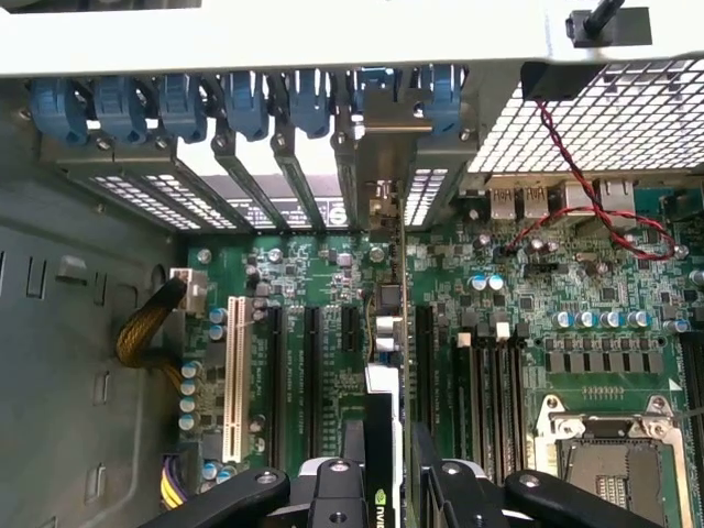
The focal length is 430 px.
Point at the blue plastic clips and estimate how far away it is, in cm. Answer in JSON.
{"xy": [182, 105], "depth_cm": 13.2}
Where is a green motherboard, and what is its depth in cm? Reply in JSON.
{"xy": [528, 286], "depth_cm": 24.2}
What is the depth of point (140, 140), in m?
0.143
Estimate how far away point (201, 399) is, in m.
0.239
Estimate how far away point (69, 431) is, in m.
0.164
